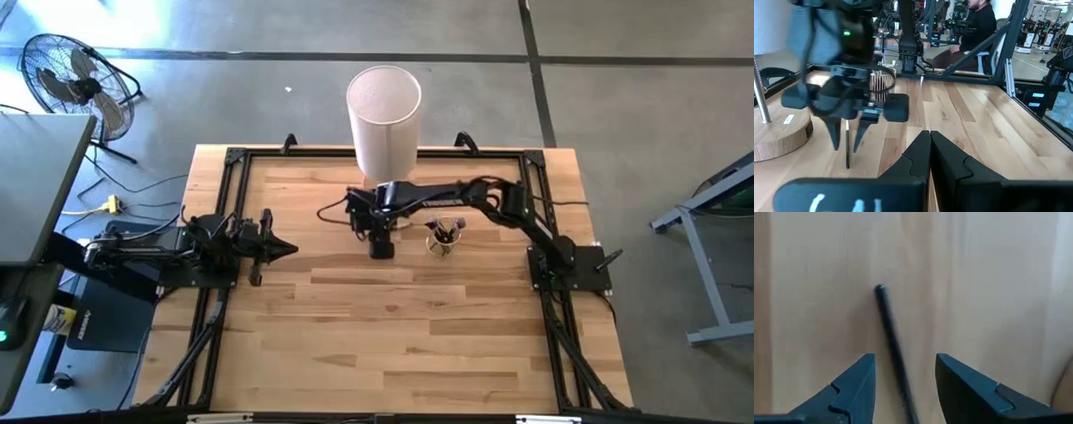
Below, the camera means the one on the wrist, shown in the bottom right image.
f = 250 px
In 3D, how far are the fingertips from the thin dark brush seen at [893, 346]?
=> approx. 10 millimetres
